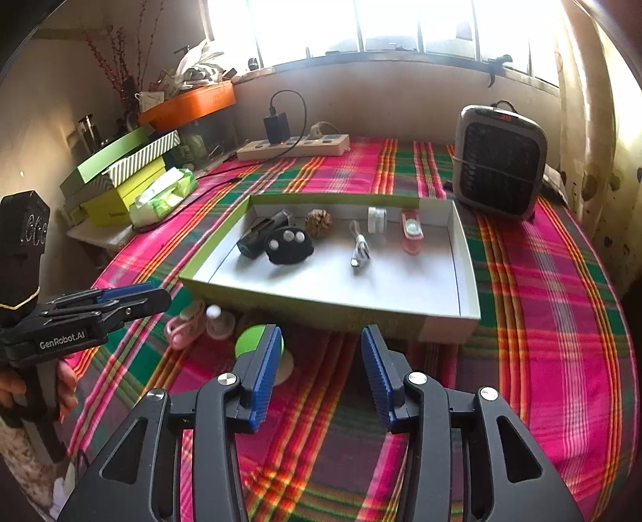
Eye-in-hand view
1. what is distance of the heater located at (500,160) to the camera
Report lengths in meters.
0.201
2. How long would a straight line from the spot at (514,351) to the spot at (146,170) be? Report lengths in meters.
0.657
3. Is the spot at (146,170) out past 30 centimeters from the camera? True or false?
true
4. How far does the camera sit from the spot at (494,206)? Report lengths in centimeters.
23.8
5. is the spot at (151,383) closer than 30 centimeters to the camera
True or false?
true
